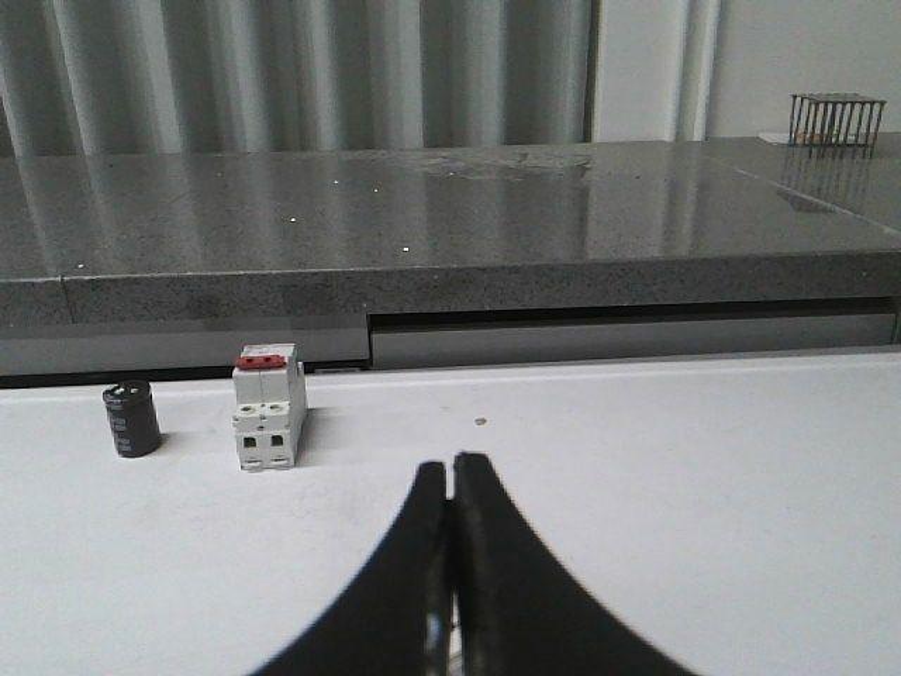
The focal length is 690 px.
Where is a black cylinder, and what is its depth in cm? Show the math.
Pixel: (130, 409)
Endpoints: (123, 381), (142, 455)
Size in the image = √((142 − 123)² + (455 − 381)²) = 76 px
Physical size ≈ 5.2 cm
Distance from the camera = focal length × physical size / size in the image = 690 × 5.2 / 76 = 47.2 cm
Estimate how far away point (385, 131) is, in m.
1.083
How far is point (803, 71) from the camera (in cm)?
108.9
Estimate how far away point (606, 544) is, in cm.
39.1
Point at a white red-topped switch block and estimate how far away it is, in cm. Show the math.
Pixel: (268, 376)
Endpoints: (269, 344), (269, 468)
Size in the image = 468 − 344 = 124 px
Physical size ≈ 8.3 cm
Distance from the camera = focal length × physical size / size in the image = 690 × 8.3 / 124 = 46.2 cm
